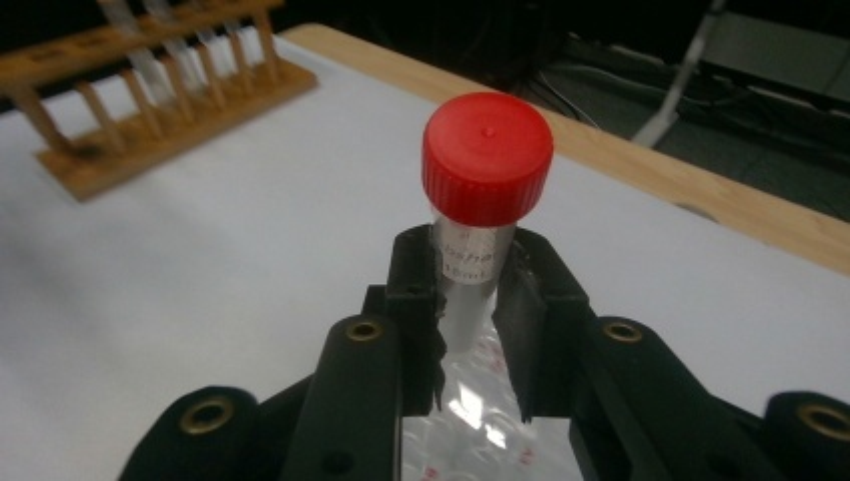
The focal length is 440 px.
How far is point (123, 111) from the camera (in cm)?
41.5
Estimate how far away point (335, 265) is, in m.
0.29
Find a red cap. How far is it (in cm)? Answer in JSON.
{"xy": [488, 135], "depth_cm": 6.3}
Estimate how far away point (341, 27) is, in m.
1.47
